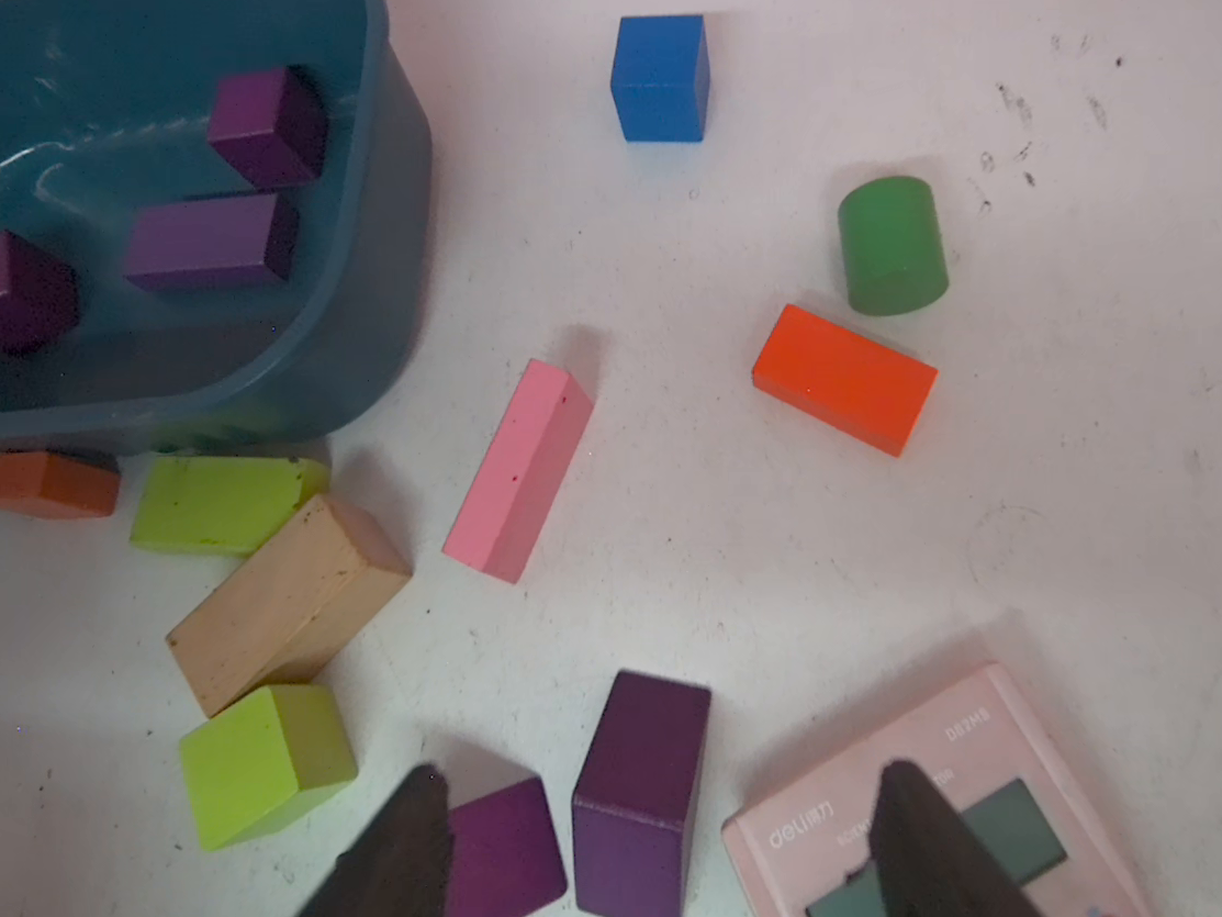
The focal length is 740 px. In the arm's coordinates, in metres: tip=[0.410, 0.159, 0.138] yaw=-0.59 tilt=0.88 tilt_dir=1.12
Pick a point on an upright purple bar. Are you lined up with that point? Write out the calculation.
Upright purple bar: pixel (641, 801)
Where the gripper would land if lowered vertically: (732, 763)
Gap right in the image ≈ -0.022 m
Gap up in the image ≈ -0.007 m
Image right, in the arm's axes = (cos(yaw), sin(yaw)) = (cos(-0.59), sin(-0.59)) = (0.831, -0.556)
Image up, in the arm's axes = (-sin(yaw), cos(yaw)) = (0.556, 0.831)
Move = gap right × image right + gap up × image up = -0.022 × (0.831, -0.556) + (-0.007) × (0.556, 0.831) = (-0.022, 0.006) m
Target = tip + move = (0.410, 0.159) + (-0.022, 0.006) = (0.388, 0.165) m
Length of the move = √((-0.022)² + 0.006²) = 0.023 m
Lined up (within 0.02 m)? 0.023 ≥ 0.02, so no
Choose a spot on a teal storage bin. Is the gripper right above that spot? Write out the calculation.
Teal storage bin: pixel (392, 219)
Where the gripper would land if lowered vertically: (732, 763)
Gap right in the image ≈ -0.105 m
Gap up in the image ≈ 0.153 m
Image right, in the arm's axes = (cos(yaw), sin(yaw)) = (cos(-0.59), sin(-0.59)) = (0.831, -0.556)
Image up, in the arm's axes = (-sin(yaw), cos(yaw)) = (0.556, 0.831)
Move = gap right × image right + gap up × image up = -0.105 × (0.831, -0.556) + 0.153 × (0.556, 0.831) = (-0.002, 0.186) m
Target = tip + move = (0.410, 0.159) + (-0.002, 0.186) = (0.408, 0.345) m
Length of the move = √((-0.002)² + 0.186²) = 0.186 m
Lined up (within 0.02 m)? 0.186 ≥ 0.02, so no
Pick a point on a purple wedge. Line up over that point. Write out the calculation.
Purple wedge: pixel (499, 852)
Where the gripper would land if lowered vertically: (732, 763)
Gap right in the image ≈ -0.063 m
Gap up in the image ≈ -0.021 m
Image right, in the arm's axes = (cos(yaw), sin(yaw)) = (cos(-0.59), sin(-0.59)) = (0.831, -0.556)
Image up, in the arm's axes = (-sin(yaw), cos(yaw)) = (0.556, 0.831)
Move = gap right × image right + gap up × image up = -0.063 × (0.831, -0.556) + (-0.021) × (0.556, 0.831) = (-0.064, 0.018) m
Target = tip + move = (0.410, 0.159) + (-0.064, 0.018) = (0.346, 0.177) m
Length of the move = √((-0.064)² + 0.018²) = 0.066 m
Already lined up (within 0.02 m)? 0.066 ≥ 0.02, so no
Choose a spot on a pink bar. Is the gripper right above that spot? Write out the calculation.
Pink bar: pixel (520, 471)
Where the gripper would land if lowered vertically: (732, 763)
Gap right in the image ≈ -0.059 m
Gap up in the image ≈ 0.074 m
Image right, in the arm's axes = (cos(yaw), sin(yaw)) = (cos(-0.59), sin(-0.59)) = (0.831, -0.556)
Image up, in the arm's axes = (-sin(yaw), cos(yaw)) = (0.556, 0.831)
Move = gap right × image right + gap up × image up = -0.059 × (0.831, -0.556) + 0.074 × (0.556, 0.831) = (-0.008, 0.094) m
Target = tip + move = (0.410, 0.159) + (-0.008, 0.094) = (0.402, 0.253) m
Length of the move = √((-0.008)² + 0.094²) = 0.094 m
Lined up (within 0.02 m)? 0.094 ≥ 0.02, so no
